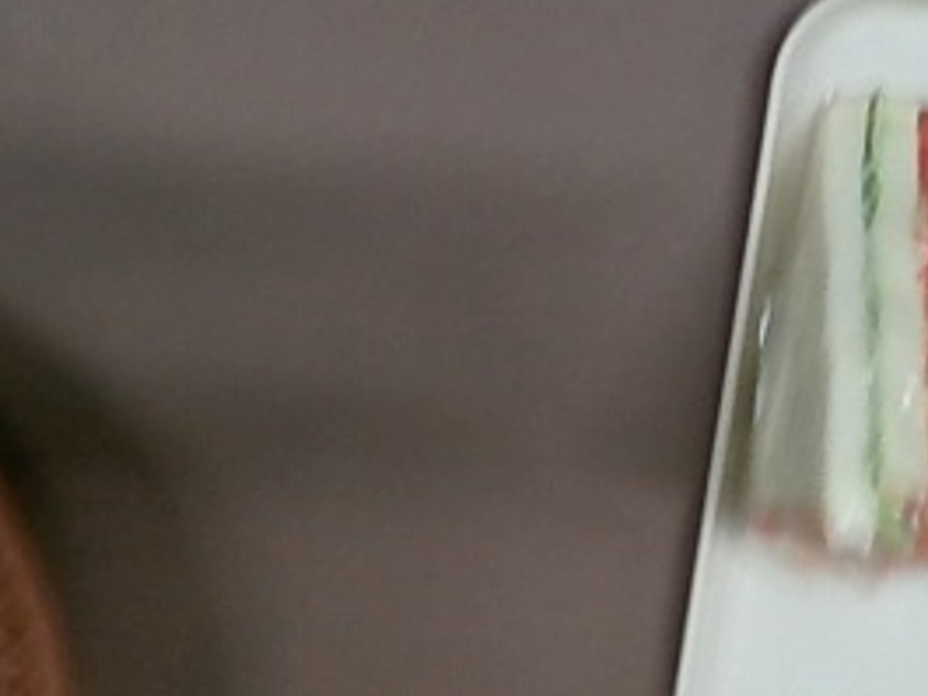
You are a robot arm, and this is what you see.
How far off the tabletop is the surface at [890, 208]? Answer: It's 2.1 centimetres up.
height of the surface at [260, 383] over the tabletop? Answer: Its height is 0.0 centimetres.
